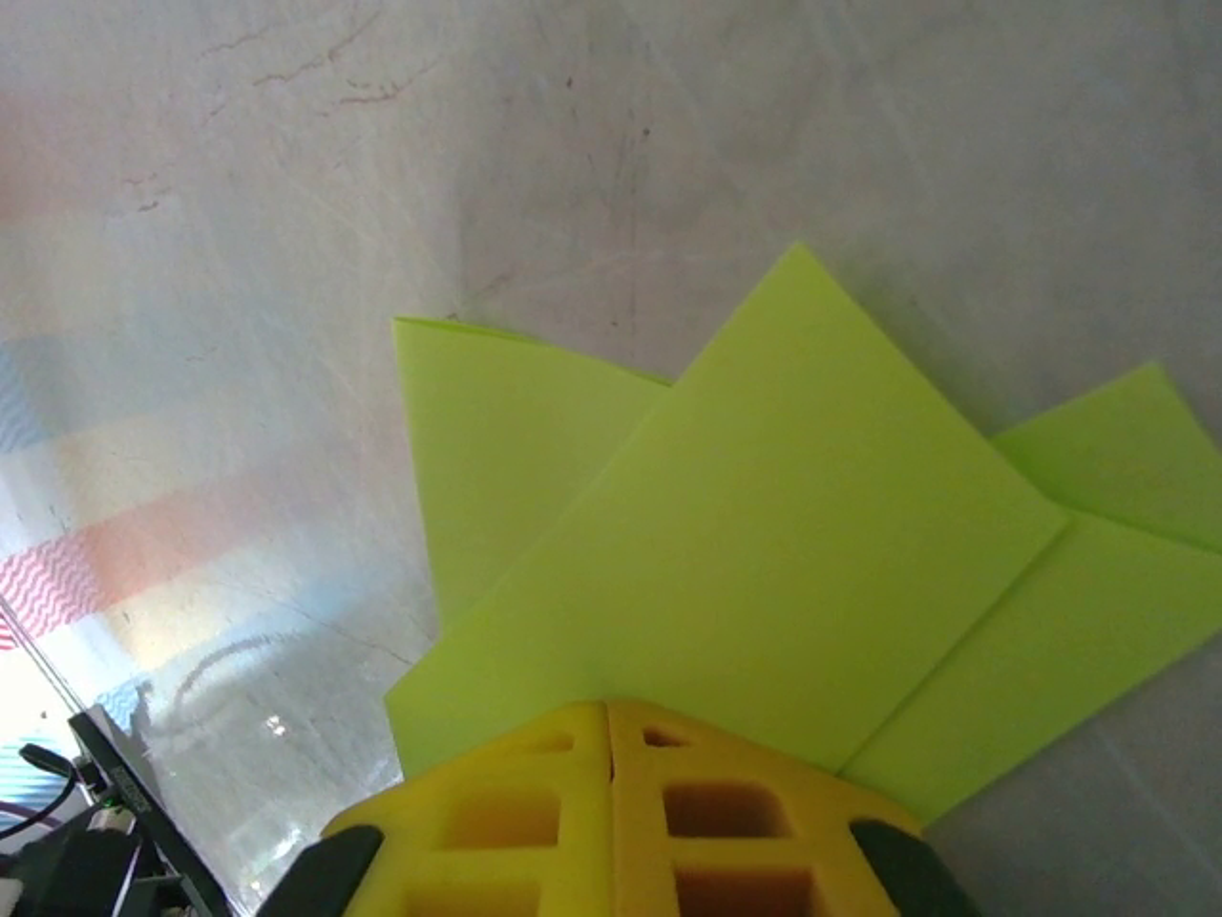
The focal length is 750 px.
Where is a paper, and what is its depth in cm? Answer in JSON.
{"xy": [799, 530], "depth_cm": 6.3}
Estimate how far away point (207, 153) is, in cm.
10.8
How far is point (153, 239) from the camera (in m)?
0.13
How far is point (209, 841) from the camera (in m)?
0.35
